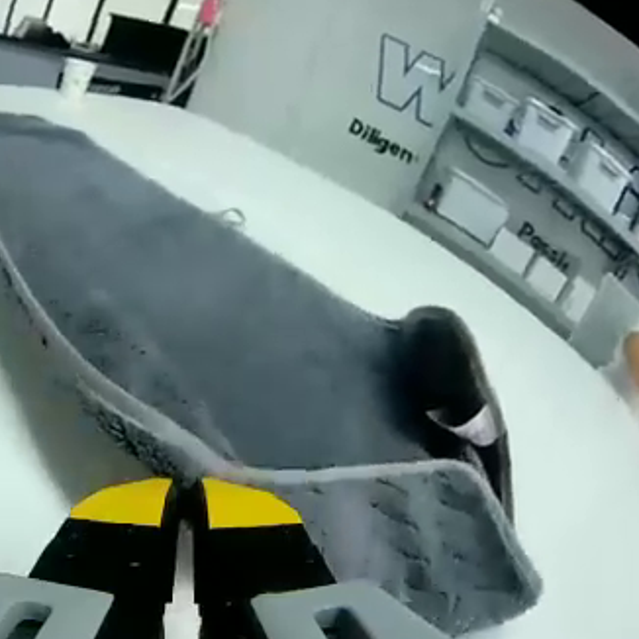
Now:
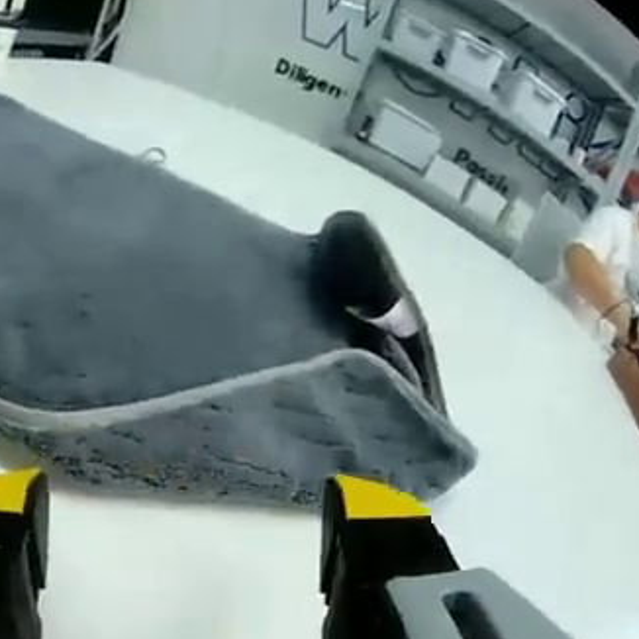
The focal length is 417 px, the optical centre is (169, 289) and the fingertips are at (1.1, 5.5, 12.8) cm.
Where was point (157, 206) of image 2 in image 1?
[237, 273]
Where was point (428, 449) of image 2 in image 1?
[498, 578]
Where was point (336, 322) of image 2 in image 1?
[413, 422]
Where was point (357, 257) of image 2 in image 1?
[444, 357]
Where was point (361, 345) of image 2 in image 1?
[444, 453]
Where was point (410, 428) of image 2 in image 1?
[488, 552]
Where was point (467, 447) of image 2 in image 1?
[534, 582]
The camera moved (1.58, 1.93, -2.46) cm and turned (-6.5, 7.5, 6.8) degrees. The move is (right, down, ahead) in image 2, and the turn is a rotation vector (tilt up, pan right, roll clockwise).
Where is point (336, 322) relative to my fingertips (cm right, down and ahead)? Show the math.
In image 1: (413, 422)
Lens distortion: too large to triangulate
Depth ≈ 27.9 cm
Right of the camera ≈ 11.9 cm
Down from the camera ≈ 2.3 cm
Offset = (right, down, depth) - fingertips = (11.9, 2.3, 27.9) - (1.1, 5.5, 12.8) = (10.8, -3.2, 15.1) cm
Is that point where the fingertips would close? no
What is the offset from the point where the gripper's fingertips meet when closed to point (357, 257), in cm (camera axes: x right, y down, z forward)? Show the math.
In image 1: (444, 357)
Lens distortion: too large to triangulate
Depth ≈ 26.1 cm
Right of the camera ≈ 12.7 cm
Down from the camera ≈ -2.2 cm
Offset = (right, down, depth) - fingertips = (12.7, -2.2, 26.1) - (1.1, 5.5, 12.8) = (11.6, -7.7, 13.3) cm
Is that point where the fingertips would close? no
